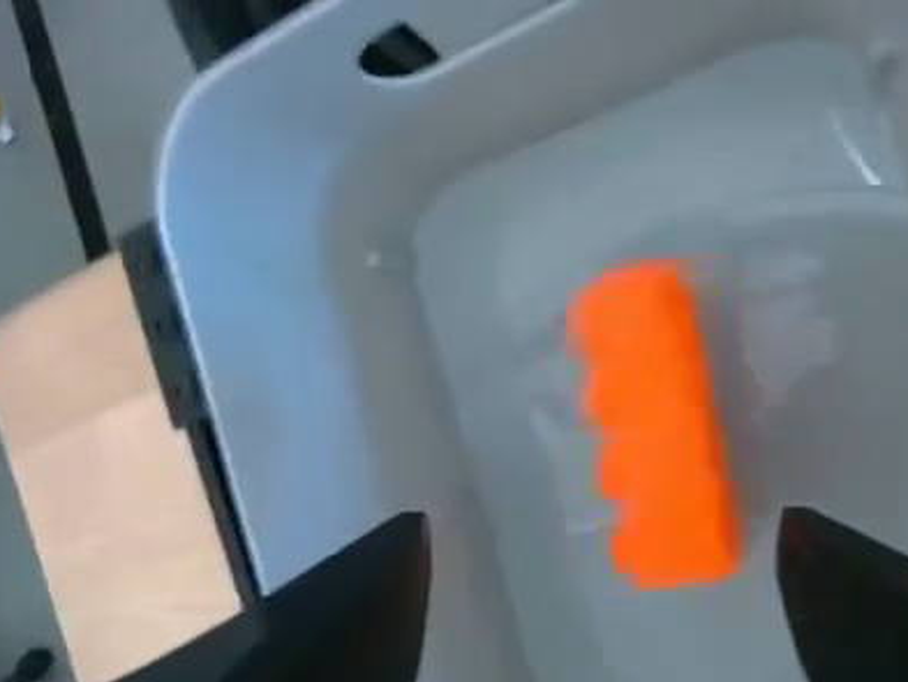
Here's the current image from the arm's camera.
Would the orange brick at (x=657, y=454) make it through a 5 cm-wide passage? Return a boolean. True
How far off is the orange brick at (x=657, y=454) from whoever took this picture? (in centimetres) Estimated at 16.0 cm.
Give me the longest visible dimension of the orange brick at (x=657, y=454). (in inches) I'd put the orange brick at (x=657, y=454) at 2.7 in.
